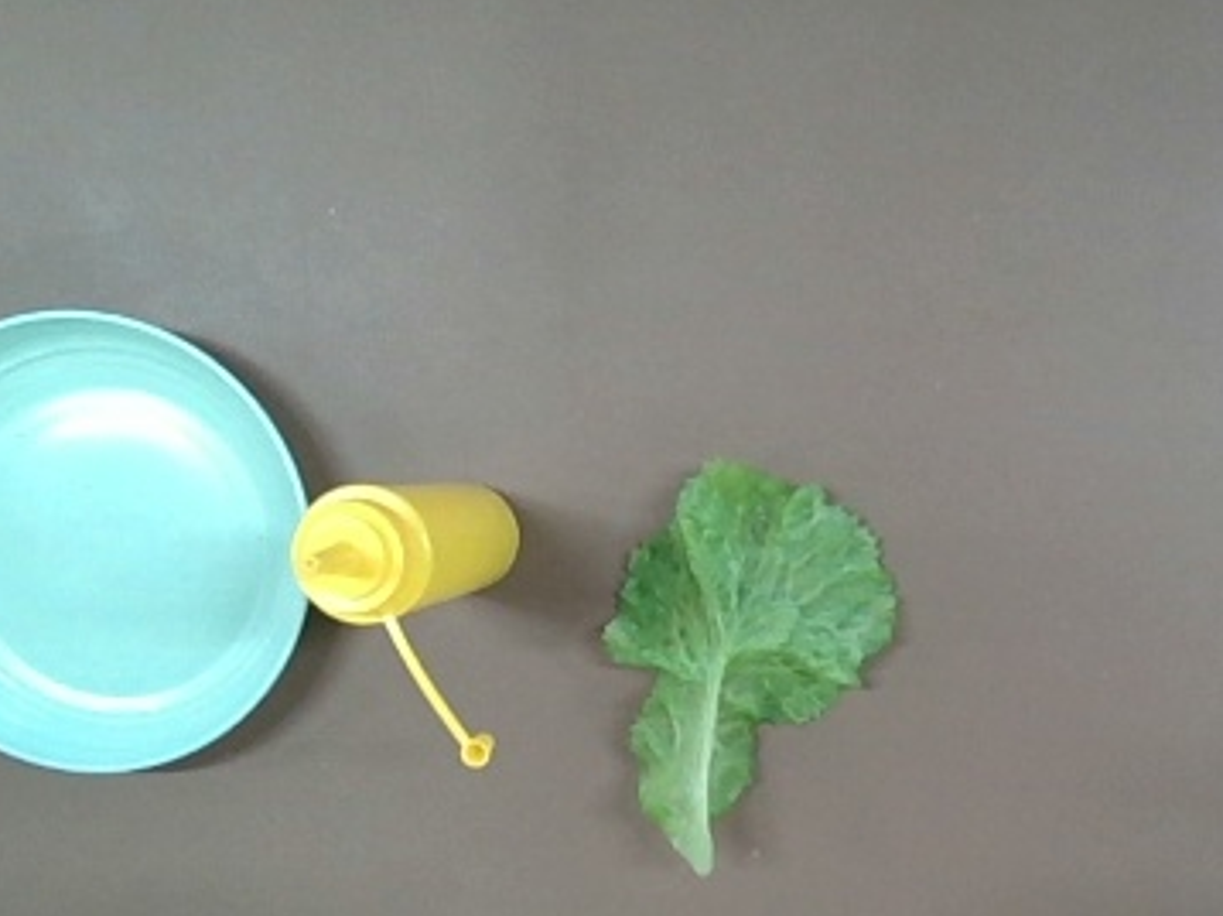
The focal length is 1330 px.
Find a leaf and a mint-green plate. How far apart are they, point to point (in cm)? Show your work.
Leaf: pixel (760, 599), depth ~ 57.0 cm
Mint-green plate: pixel (76, 497), depth ~ 57.8 cm
Gap across the image ~ 30.5 cm
Depth gap = 57.8 - 57.0 = 0.8 cm
Distance = sqrt(gap across the image**2 + depth gap**2) = sqrt(30.5**2 + 0.8**2) = 30.5 cm
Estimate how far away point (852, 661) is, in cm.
57.5
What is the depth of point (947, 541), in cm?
58.2
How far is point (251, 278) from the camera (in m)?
0.573
